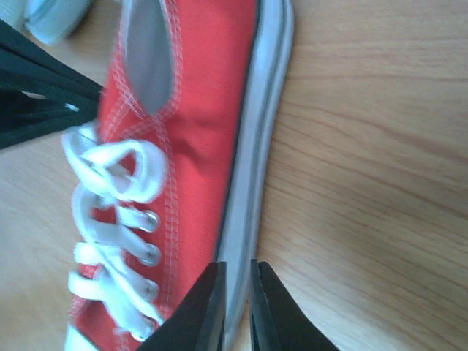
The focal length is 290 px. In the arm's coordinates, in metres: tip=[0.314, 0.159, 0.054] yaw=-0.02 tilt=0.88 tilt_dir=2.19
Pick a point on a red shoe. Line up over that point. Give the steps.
Red shoe: at (142, 190)
Spot straight below the gripper: (293, 266)
Offset right in the image ≈ -0.037 m
Offset up in the image ≈ 0.030 m
Image right, in the arm's axes = (cos(yaw), sin(yaw)) = (cos(-0.02), sin(-0.02)) = (1.000, -0.020)
Image up, in the arm's axes = (-sin(yaw), cos(yaw)) = (0.020, 1.000)
Move = offset right × image right + offset up × image up = -0.037 × (1.000, -0.020) + 0.030 × (0.020, 1.000) = (-0.036, 0.031) m
New position = tip + move = (0.314, 0.159) + (-0.036, 0.031) = (0.278, 0.190) m
Length of the move = √((-0.036)² + 0.031²) = 0.048 m
Already lined up (within 0.02 m)? 0.048 ≥ 0.02, so no
